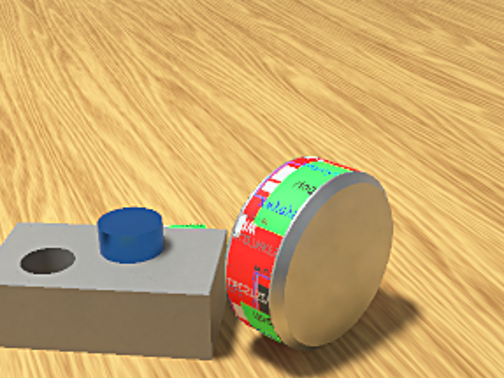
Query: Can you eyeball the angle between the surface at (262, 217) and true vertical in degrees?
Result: 44
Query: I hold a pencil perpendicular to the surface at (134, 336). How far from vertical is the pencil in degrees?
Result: 90
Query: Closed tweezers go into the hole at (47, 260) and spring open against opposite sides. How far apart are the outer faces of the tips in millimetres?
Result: 27
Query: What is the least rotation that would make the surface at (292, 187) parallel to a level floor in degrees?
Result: 22
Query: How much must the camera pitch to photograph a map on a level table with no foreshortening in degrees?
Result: 66
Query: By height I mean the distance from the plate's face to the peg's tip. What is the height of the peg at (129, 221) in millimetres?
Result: 15
